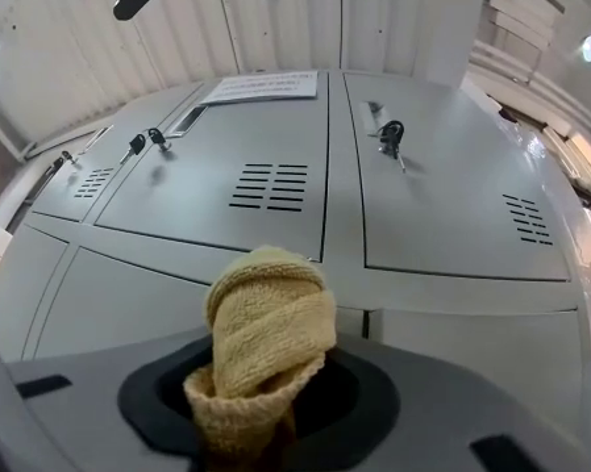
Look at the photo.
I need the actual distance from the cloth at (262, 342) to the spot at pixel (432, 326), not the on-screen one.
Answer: 4 inches
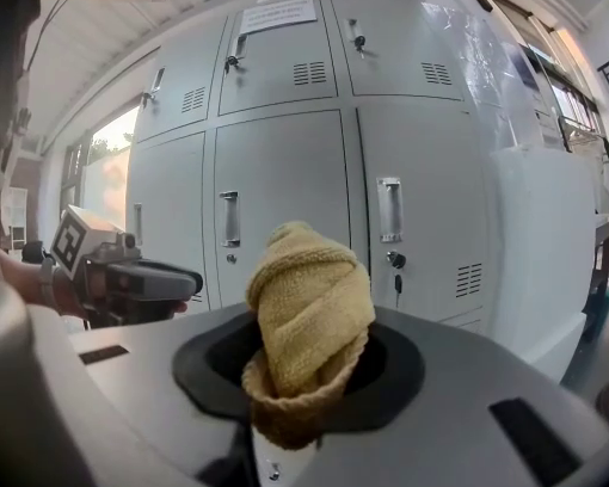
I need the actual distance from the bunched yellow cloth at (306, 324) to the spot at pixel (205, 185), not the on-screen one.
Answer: 15 inches
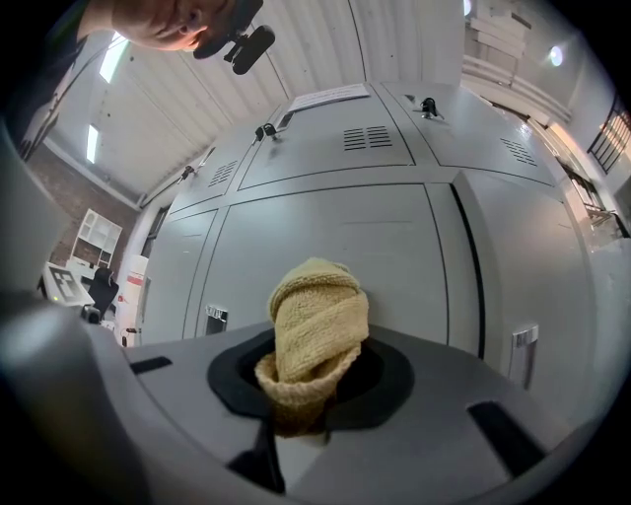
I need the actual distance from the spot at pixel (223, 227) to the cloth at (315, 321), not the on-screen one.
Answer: 8 inches
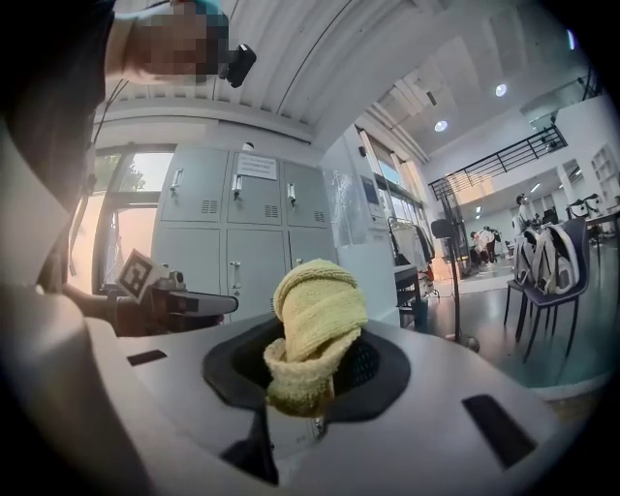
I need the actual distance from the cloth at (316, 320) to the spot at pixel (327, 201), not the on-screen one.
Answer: 37 inches
